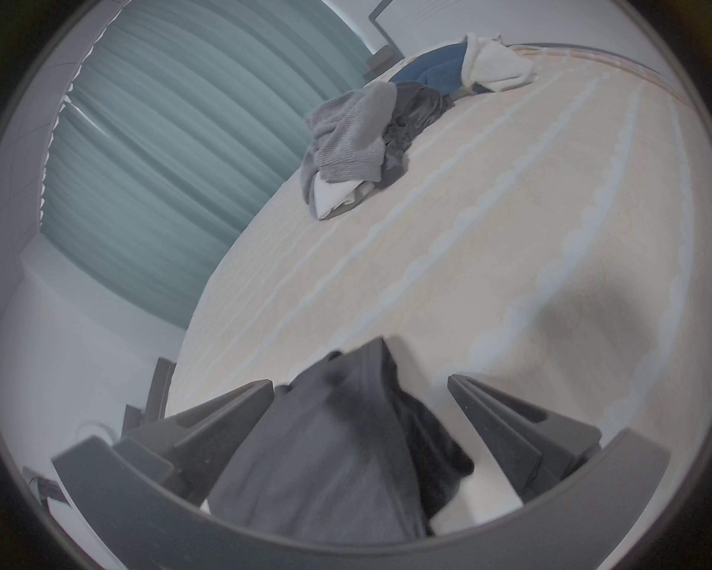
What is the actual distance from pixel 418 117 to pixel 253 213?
4.868ft

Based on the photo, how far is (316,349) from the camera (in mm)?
171

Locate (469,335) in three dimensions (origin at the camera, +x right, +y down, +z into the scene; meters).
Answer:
(0.065, 0.029, 0.099)

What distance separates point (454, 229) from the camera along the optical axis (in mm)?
138

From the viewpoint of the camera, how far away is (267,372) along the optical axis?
0.20 meters

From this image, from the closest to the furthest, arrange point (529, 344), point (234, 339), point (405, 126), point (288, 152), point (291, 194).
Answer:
1. point (529, 344)
2. point (405, 126)
3. point (234, 339)
4. point (291, 194)
5. point (288, 152)

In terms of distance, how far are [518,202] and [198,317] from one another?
114.9 centimetres

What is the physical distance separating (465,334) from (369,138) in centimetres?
24.1

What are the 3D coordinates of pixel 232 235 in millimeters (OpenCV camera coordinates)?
(-1041, -428, 1431)

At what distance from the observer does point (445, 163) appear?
18.2 cm

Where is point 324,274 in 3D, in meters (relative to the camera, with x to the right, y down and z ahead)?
(-0.036, -0.013, 0.222)

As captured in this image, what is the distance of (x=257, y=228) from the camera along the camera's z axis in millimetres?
745

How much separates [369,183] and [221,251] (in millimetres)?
1750

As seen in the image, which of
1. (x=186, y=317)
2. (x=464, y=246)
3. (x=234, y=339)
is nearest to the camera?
(x=464, y=246)

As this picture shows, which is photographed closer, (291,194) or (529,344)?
(529,344)

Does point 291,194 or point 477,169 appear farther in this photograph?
point 291,194

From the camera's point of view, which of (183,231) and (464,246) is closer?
(464,246)

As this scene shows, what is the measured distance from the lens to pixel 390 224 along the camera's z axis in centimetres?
19.1

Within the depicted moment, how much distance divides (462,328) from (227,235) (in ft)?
5.91

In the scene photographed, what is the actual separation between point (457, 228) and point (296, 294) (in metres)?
0.20

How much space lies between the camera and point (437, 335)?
0.11 metres

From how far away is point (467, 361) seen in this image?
3.66 inches

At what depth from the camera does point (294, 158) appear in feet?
3.92
